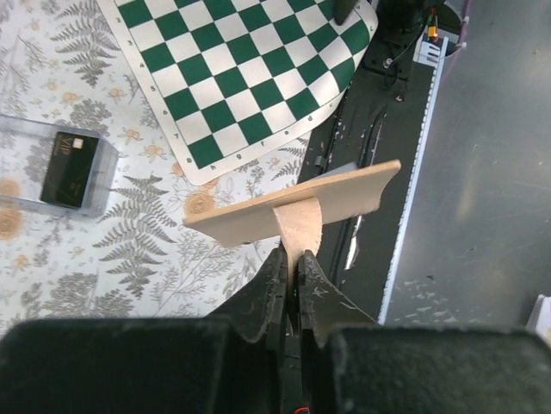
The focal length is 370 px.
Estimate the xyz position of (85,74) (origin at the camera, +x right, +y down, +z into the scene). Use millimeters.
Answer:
(-254, -177, 511)

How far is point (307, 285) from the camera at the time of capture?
0.10 meters

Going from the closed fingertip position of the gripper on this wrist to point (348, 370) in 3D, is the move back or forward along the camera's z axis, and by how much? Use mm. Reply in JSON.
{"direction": "back", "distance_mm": 117}

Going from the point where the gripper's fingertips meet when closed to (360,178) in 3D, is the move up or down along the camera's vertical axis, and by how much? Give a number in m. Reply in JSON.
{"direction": "up", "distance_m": 0.033}

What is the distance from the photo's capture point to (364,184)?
0.17 meters

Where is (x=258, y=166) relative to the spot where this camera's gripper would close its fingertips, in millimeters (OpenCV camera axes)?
(-29, -76, 356)

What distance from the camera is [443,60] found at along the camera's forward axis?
0.54 m

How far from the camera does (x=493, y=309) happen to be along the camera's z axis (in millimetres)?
491

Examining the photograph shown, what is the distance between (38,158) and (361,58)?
0.45 meters

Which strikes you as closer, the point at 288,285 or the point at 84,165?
the point at 288,285

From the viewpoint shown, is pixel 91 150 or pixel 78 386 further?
pixel 91 150

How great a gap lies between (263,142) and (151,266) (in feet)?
0.71

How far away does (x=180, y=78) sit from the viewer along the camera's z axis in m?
0.52

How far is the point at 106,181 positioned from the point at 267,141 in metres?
0.21

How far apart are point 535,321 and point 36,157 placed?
695 millimetres

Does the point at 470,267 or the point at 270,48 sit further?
the point at 270,48

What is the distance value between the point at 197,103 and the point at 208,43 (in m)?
0.09

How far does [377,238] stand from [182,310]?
272 millimetres

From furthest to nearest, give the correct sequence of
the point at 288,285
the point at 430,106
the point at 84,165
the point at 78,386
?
1. the point at 430,106
2. the point at 84,165
3. the point at 288,285
4. the point at 78,386

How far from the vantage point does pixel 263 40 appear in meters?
0.53

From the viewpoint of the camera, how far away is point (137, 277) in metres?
0.47

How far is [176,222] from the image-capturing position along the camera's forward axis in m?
0.49

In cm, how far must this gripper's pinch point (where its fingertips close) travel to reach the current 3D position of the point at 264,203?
2.9

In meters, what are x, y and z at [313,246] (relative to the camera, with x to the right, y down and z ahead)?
(0.016, 0.016, 0.152)

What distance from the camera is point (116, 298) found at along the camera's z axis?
47.0 cm

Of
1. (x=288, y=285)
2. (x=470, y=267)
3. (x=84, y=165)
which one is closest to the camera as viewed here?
(x=288, y=285)

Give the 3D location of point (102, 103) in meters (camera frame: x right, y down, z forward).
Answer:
(-0.230, -0.138, 0.506)
